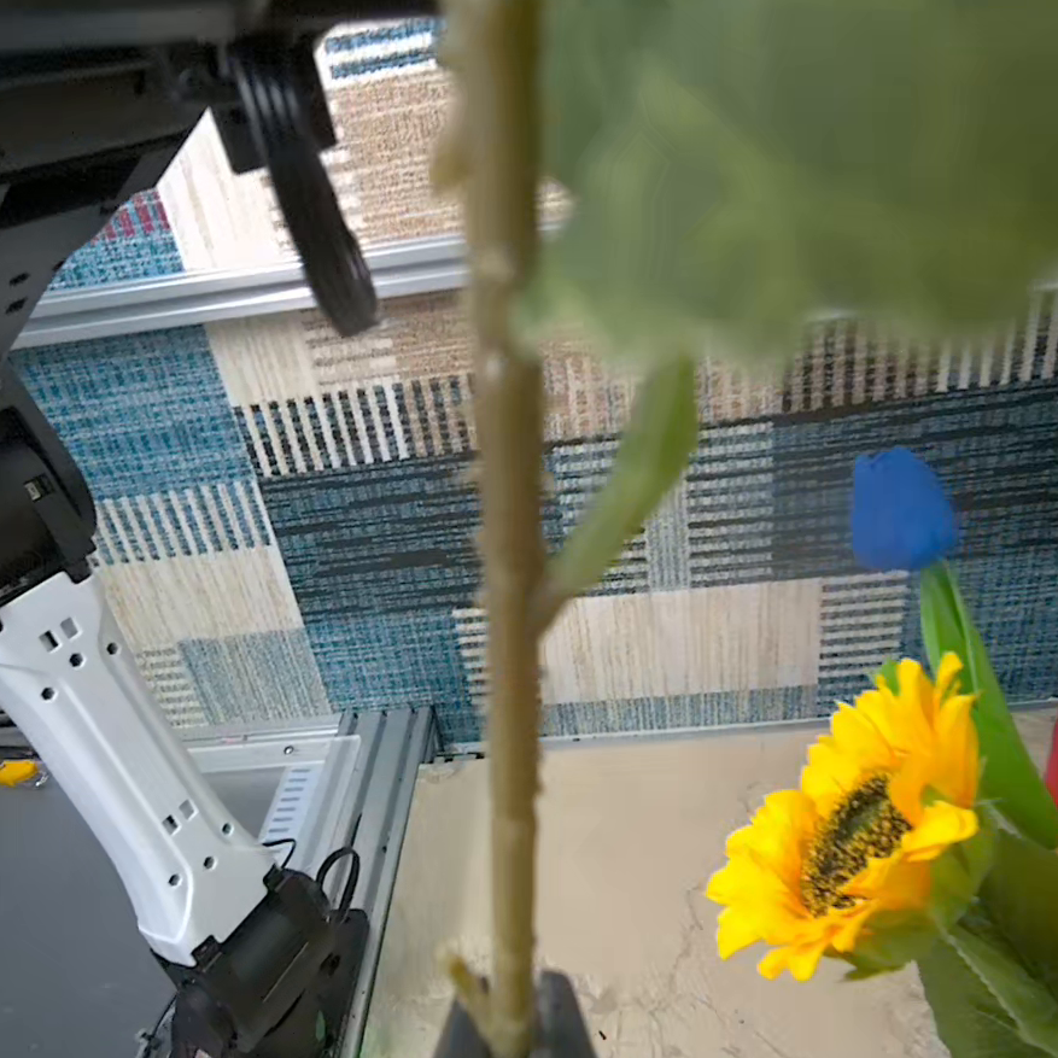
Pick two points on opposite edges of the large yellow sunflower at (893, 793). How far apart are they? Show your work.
Real size ~ 7.5 cm
Endpoints: (767, 943), (972, 700)
Size in pixels = sqrt((972 - 767)**2 + (943 - 700)**2) = 318 px
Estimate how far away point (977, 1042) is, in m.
0.261
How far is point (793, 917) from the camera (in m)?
0.206
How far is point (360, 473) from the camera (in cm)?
68.1
